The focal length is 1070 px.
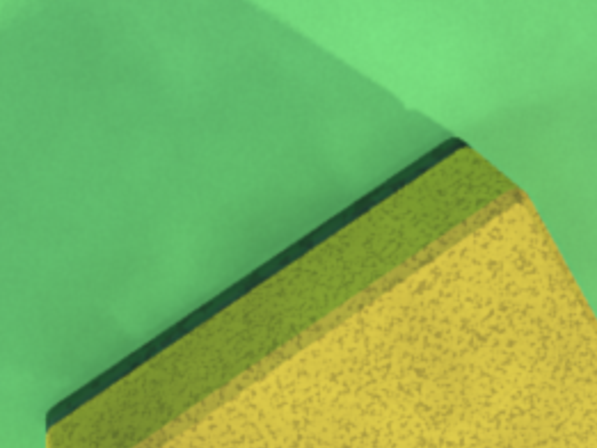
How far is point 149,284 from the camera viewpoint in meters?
0.22

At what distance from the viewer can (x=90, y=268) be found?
212 millimetres

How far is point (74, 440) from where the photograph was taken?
0.673 feet

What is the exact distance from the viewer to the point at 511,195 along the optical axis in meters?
0.19

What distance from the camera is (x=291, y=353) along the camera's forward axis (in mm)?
191

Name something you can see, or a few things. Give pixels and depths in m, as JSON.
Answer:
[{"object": "sponge", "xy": [344, 419], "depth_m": 0.198}]

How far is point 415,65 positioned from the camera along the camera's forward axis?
211 mm
